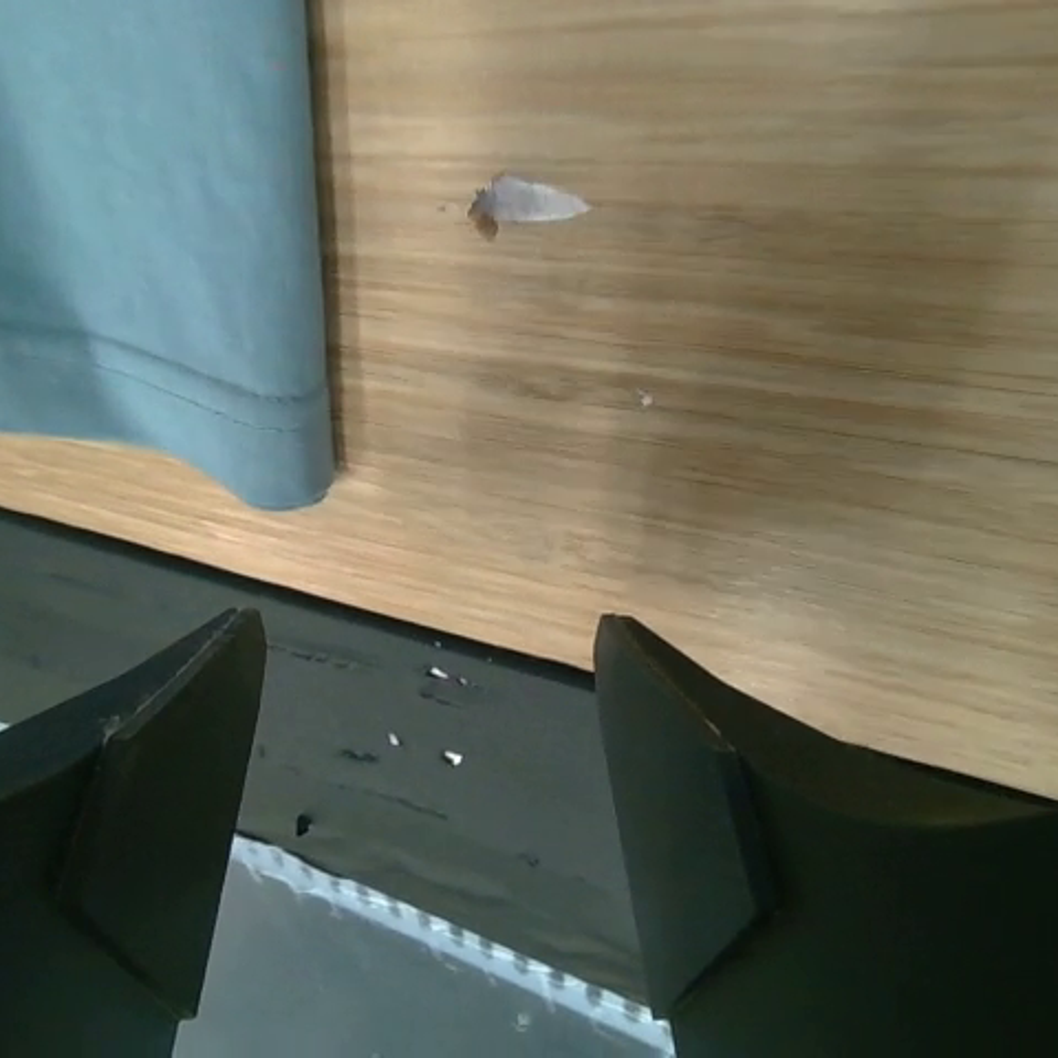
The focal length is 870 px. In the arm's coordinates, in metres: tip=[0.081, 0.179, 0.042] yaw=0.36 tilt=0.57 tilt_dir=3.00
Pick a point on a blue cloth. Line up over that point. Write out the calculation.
Blue cloth: pixel (31, 208)
Spot straight below the gripper: (500, 543)
Offset right in the image ≈ -0.097 m
Offset up in the image ≈ 0.055 m
Image right, in the arm's axes = (cos(yaw), sin(yaw)) = (cos(0.36), sin(0.36)) = (0.936, 0.352)
Image up, in the arm's axes = (-sin(yaw), cos(yaw)) = (-0.352, 0.936)
Move = offset right · image right + offset up · image up = -0.097 · (0.936, 0.352) + 0.055 · (-0.352, 0.936) = (-0.110, 0.017) m
Target = tip + move = (0.081, 0.179) + (-0.110, 0.017) = (-0.029, 0.196) m
Length of the move = √((-0.110)² + 0.017²) = 0.111 m
Lined up to begin with (within 0.02 m)? 0.111 ≥ 0.02, so no
